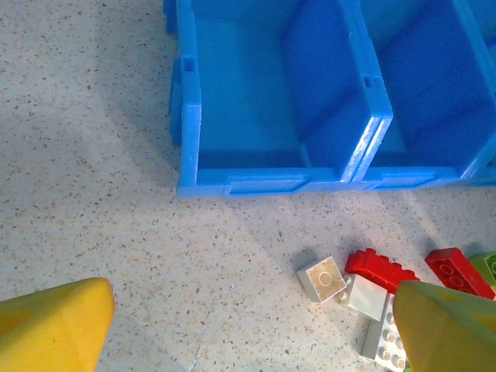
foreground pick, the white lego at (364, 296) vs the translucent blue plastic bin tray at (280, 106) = the white lego
